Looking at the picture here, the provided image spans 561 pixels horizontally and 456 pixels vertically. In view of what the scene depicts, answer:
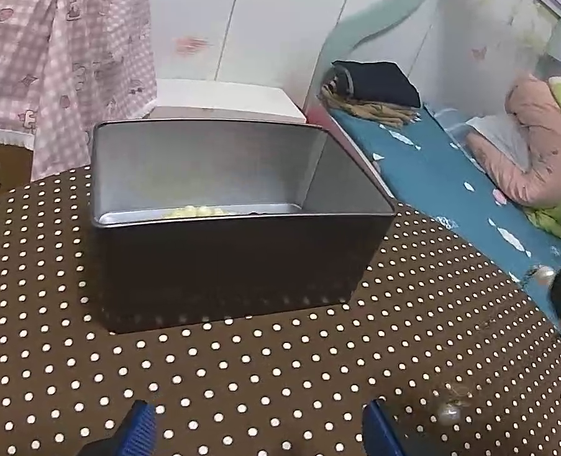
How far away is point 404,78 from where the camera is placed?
136.5 centimetres

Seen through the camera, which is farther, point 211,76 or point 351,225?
point 211,76

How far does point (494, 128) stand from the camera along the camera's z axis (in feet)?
4.43

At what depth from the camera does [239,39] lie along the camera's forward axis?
1.35 metres

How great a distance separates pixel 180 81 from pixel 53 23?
0.86 meters

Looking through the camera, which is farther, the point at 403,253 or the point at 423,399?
the point at 403,253

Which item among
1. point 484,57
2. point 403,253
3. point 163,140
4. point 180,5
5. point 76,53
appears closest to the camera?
point 163,140

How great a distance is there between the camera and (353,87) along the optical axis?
1282mm

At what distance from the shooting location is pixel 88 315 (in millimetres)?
175

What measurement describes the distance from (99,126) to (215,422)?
6.46 inches

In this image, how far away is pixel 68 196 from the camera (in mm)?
242

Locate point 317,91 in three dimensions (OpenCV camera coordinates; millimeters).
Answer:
(153, -566, 1502)

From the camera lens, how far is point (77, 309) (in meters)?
0.18

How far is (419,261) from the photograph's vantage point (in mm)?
280

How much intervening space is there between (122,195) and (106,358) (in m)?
0.11

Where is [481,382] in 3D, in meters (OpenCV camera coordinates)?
(0.129, 0.090, 0.204)

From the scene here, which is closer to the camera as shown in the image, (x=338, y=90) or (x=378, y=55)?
(x=338, y=90)

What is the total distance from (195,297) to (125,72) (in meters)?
1.01

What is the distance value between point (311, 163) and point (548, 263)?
1110mm

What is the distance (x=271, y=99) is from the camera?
4.504 ft

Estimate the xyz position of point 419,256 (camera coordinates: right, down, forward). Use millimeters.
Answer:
(108, 19, 286)

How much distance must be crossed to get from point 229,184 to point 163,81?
1.25 meters

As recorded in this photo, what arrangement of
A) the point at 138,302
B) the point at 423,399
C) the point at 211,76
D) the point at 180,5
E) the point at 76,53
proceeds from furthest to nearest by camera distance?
the point at 211,76, the point at 180,5, the point at 76,53, the point at 423,399, the point at 138,302
